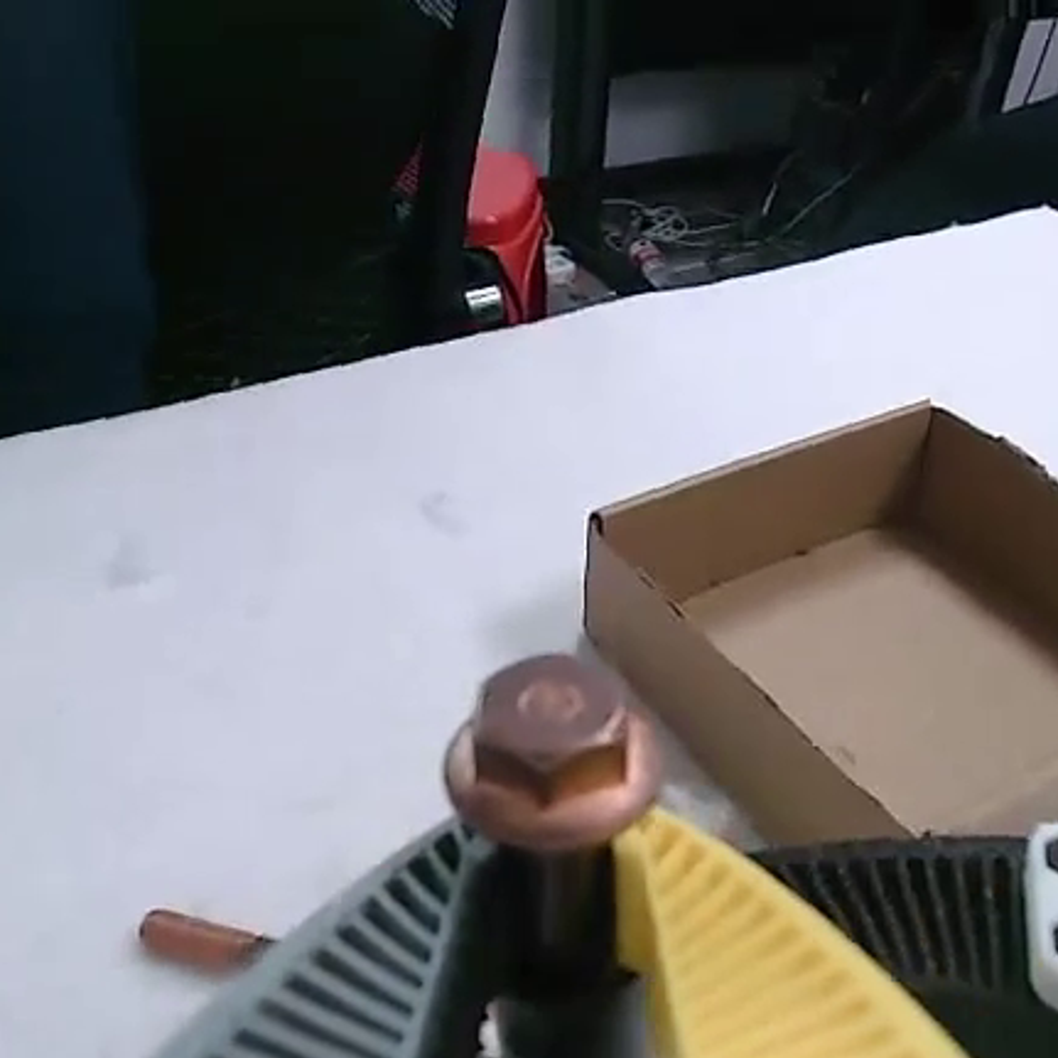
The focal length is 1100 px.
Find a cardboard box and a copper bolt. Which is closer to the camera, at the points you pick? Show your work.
Cardboard box: pixel (880, 624), depth: about 37.3 cm
Copper bolt: pixel (553, 767), depth: about 10.2 cm
Depths: 10.2 < 37.3
Closer to the camera: copper bolt
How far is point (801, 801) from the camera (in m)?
0.298
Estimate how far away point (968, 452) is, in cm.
39.9
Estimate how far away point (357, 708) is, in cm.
33.6
